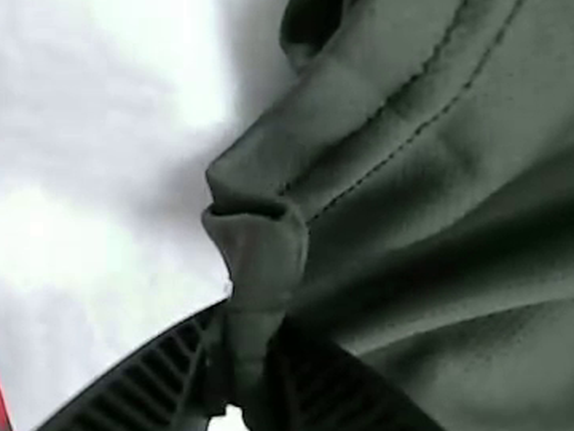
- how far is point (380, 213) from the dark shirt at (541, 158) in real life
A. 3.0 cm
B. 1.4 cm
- A. 3.0 cm
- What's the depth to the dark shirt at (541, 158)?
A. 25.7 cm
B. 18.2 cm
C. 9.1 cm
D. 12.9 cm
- D. 12.9 cm
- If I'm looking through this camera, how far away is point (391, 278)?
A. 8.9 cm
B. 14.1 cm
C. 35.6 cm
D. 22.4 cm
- B. 14.1 cm
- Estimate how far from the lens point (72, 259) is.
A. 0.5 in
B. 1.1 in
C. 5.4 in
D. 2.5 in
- C. 5.4 in
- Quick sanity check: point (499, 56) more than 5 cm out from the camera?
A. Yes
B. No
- A. Yes
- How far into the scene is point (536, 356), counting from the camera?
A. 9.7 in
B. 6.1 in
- B. 6.1 in
